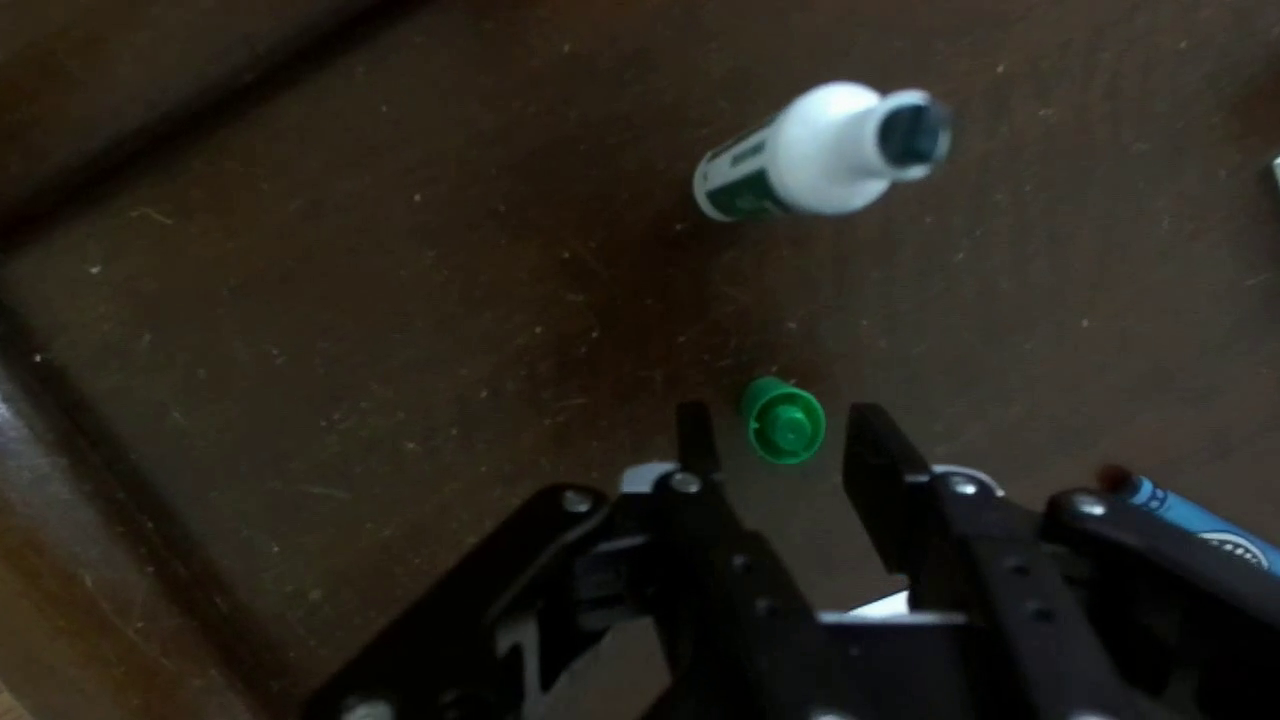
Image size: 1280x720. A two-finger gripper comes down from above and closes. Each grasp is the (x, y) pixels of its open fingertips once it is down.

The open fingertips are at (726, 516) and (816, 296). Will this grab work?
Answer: No

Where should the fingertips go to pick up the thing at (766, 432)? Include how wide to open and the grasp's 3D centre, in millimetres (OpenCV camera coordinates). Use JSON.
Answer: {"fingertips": [[711, 458], [832, 359]], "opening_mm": 41, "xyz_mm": [33, 12, 191]}

